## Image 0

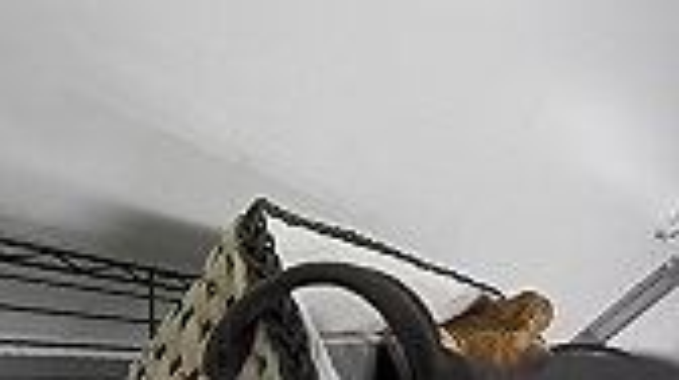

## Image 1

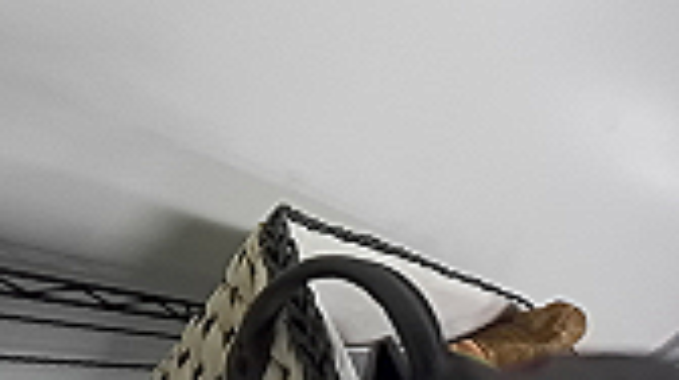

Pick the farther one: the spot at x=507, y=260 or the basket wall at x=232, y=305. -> the spot at x=507, y=260
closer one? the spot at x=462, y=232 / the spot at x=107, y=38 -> the spot at x=107, y=38
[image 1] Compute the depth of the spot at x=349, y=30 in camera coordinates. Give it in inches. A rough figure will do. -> 13 inches
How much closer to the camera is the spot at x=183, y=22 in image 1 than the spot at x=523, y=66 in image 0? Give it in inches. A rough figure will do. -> 6 inches
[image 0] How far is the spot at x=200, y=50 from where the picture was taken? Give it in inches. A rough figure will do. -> 11 inches
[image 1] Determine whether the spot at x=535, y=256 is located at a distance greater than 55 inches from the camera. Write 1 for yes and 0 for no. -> 0
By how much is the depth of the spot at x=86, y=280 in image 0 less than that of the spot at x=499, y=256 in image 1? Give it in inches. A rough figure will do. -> 9 inches
